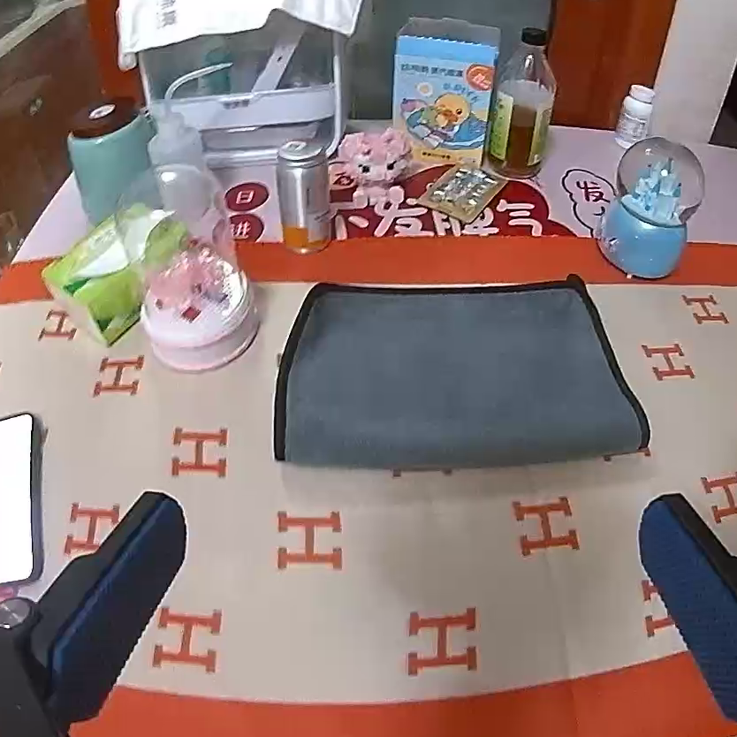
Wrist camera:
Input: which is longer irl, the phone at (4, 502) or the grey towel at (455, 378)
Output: grey towel
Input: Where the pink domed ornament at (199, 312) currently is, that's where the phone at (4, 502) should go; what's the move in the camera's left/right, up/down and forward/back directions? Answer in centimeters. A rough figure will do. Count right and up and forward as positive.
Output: [16, 16, 9]
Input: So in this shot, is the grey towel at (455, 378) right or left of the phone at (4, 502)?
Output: right
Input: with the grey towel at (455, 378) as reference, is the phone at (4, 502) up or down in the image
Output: down
